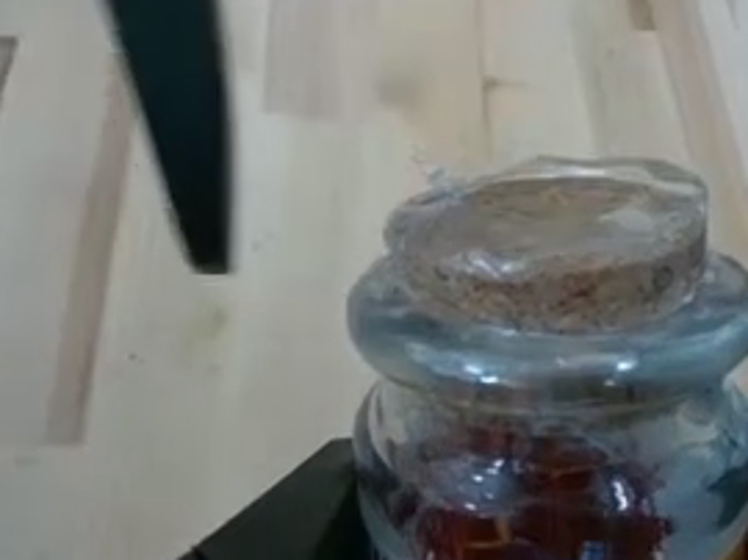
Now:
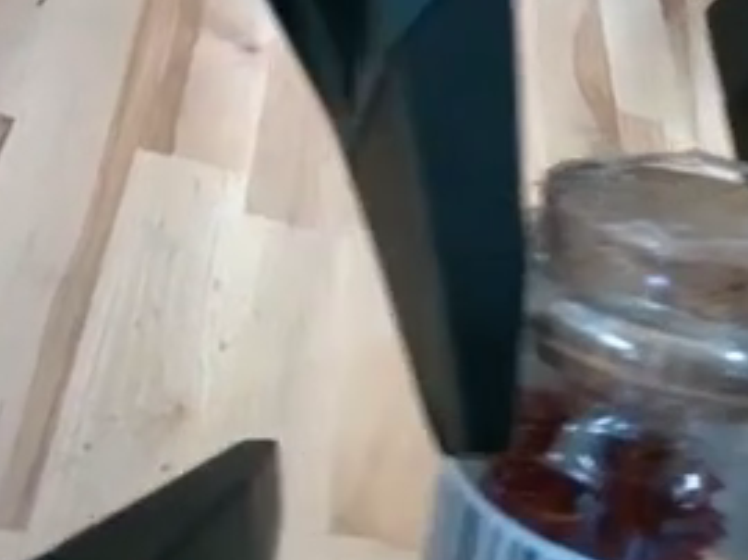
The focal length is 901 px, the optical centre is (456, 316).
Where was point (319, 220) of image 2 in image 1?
[340, 110]
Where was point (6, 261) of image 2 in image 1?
[28, 183]
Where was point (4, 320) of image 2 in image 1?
[33, 241]
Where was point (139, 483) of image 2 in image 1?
[188, 389]
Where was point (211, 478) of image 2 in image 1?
on the gripper
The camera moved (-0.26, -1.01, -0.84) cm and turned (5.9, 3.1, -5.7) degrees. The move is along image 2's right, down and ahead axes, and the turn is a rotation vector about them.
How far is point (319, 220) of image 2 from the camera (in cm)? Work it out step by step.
Match in image 1: (340, 110)
Lens distortion: small
With the camera's turn undone = (340, 110) rotated by (-5.9, -3.1, 5.7) degrees = (309, 192)
Parallax in y = 192 - 220 = -28 px
Pixels from centre = 192 - 316 = -124 px
Depth = (focal length * move down - pixels from centre * move ahead) / parallax = (901 * (-1.01) - (-124) * (-0.84)) / (-28) = (-910.01 - 104.16) / (-28) = -1014.17 / (-28) = 36.2 cm
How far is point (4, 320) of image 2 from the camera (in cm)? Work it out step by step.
Match in image 1: (33, 241)
Lens distortion: small
With the camera's turn undone = (33, 241) rotated by (-5.9, -3.1, 5.7) degrees = (-20, 288)
Parallax in y = 288 - 320 = -32 px
Pixels from centre = 288 - 316 = -28 px
Depth = (focal length * move down - pixels from centre * move ahead) / parallax = (901 * (-1.01) - (-28) * (-0.84)) / (-32) = (-910.01 - 23.52) / (-32) = -933.53 / (-32) = 29.2 cm
